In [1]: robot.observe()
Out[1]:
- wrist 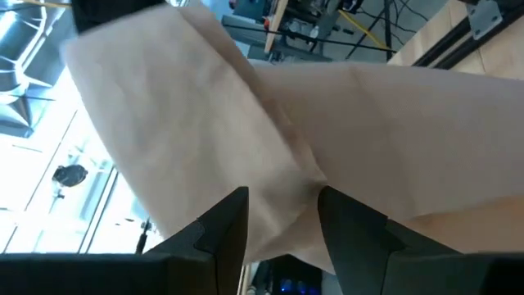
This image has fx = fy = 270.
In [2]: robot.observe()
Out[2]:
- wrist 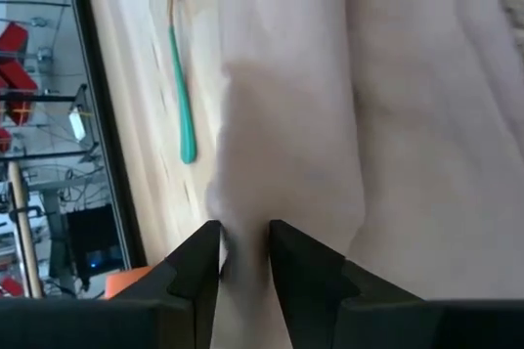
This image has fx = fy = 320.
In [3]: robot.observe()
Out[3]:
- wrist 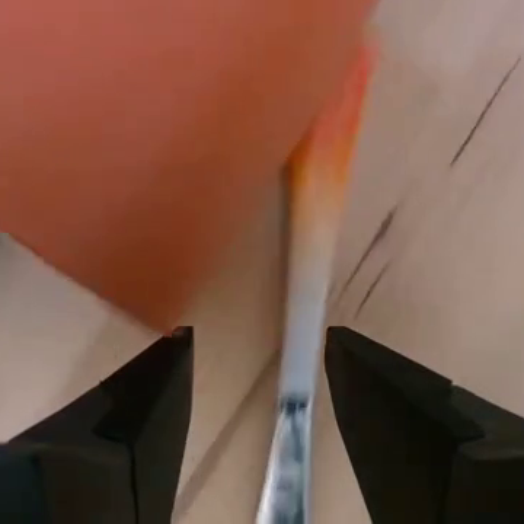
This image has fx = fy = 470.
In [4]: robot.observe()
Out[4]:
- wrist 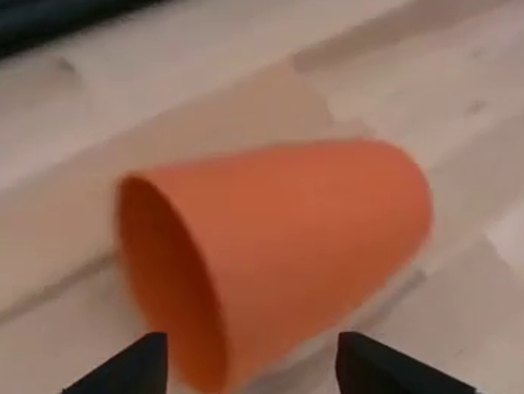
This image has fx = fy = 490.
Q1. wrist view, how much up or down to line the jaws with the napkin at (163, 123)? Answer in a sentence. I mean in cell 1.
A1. In end-effector coordinates, the vertical delta from the gripper's pointing axis to the napkin at (163, 123) is 2.5 cm up.

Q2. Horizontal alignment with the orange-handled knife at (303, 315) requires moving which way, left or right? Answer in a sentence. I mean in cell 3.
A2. For alignment with the orange-handled knife at (303, 315), the direction of travel is right.

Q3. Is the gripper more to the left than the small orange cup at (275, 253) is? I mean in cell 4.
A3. yes

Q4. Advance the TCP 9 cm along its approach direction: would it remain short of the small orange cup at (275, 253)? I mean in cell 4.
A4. no

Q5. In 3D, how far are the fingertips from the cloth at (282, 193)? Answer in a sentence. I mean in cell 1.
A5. Distance from the claw tips to the cloth at (282, 193) is estimated at 0.3 cm.

